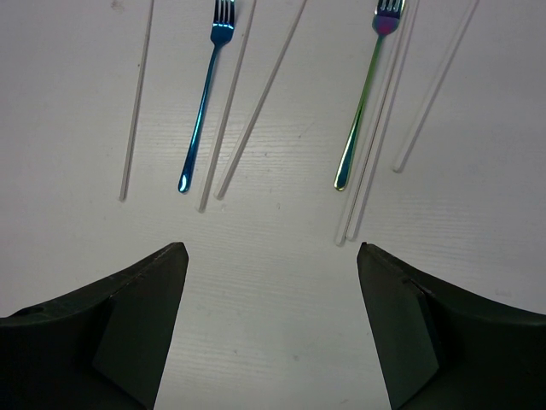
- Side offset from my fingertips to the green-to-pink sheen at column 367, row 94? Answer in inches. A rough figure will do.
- It comes to 3 inches to the right.
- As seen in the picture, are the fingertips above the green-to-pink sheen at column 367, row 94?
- No.
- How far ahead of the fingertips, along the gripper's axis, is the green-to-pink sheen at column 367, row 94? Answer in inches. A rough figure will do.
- Roughly 8 inches.
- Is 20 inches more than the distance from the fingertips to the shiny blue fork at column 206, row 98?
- Yes
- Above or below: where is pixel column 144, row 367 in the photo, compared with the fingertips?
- Pixel column 144, row 367 appears below the fingertips in the photo.
